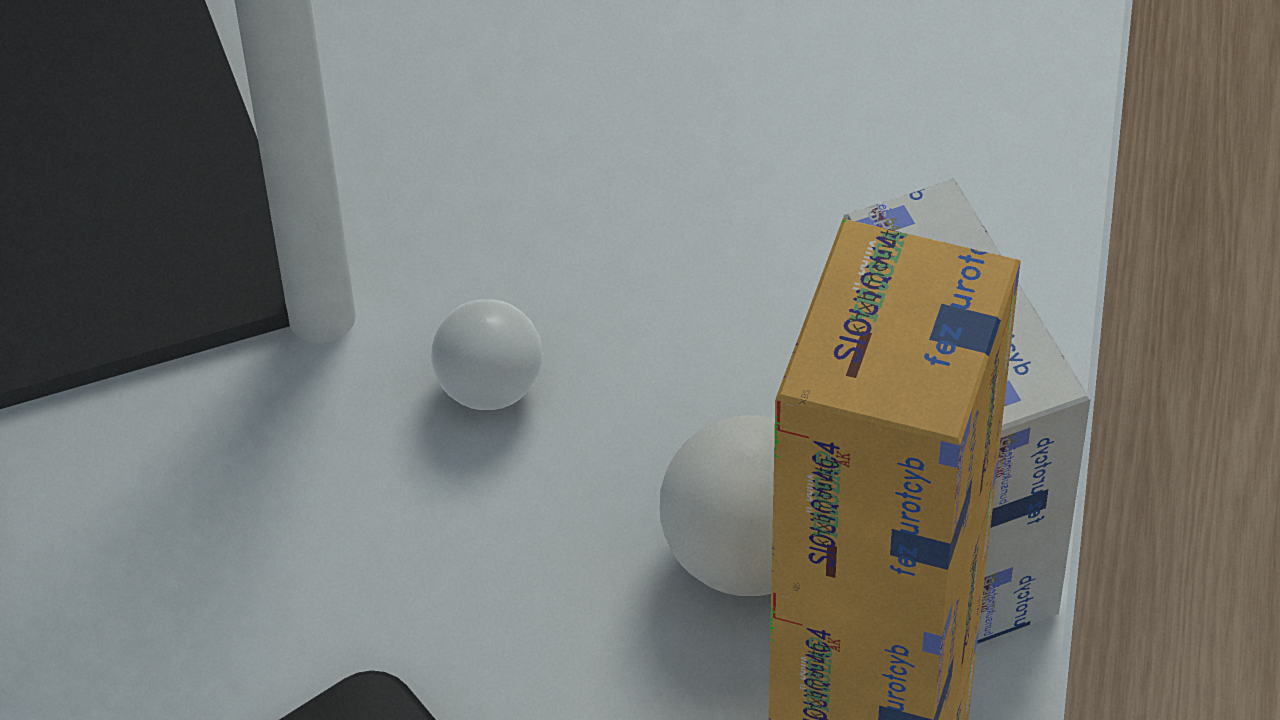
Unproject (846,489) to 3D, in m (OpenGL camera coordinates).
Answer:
(0.040, -0.025, -0.632)

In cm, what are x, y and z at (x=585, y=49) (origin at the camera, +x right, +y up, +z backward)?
(-1.5, 8.5, -90.2)

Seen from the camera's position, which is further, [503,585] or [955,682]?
[503,585]

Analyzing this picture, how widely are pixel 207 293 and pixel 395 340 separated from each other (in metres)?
0.05

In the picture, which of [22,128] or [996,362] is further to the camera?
[22,128]

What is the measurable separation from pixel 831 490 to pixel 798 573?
0.03 metres

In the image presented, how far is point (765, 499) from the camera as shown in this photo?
2.497 feet

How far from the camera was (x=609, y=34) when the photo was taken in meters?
0.91

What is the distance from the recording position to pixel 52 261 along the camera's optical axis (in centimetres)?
85.2

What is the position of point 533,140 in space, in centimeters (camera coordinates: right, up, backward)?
(-2.8, 5.9, -88.2)

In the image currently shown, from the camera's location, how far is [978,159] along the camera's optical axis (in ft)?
2.87

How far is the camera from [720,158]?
2.877ft

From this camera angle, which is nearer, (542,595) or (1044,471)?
(1044,471)

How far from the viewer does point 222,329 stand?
0.84 meters

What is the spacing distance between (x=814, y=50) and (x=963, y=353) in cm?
29.1

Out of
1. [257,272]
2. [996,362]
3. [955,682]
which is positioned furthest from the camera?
[257,272]

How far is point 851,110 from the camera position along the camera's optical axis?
0.89 m

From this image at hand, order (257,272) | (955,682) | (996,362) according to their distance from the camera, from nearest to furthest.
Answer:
(996,362) → (955,682) → (257,272)

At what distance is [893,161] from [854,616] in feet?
0.77

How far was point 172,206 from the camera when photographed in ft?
2.83

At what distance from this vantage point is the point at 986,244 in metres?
0.74

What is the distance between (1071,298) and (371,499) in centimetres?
18.7

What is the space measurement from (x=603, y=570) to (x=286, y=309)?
0.367 feet
